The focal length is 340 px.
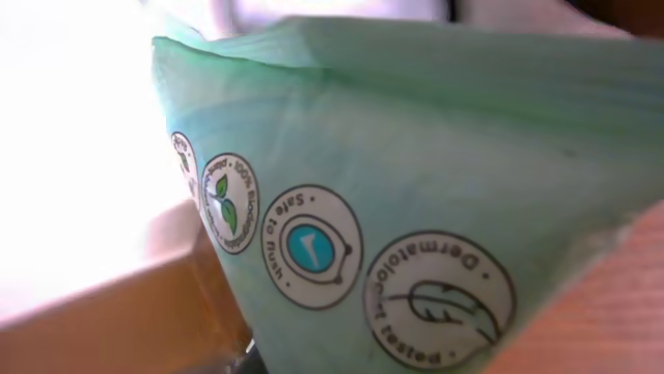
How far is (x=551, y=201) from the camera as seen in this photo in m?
0.075

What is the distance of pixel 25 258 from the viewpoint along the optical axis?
0.434 meters

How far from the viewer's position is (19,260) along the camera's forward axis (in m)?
0.434

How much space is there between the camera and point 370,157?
0.083 metres
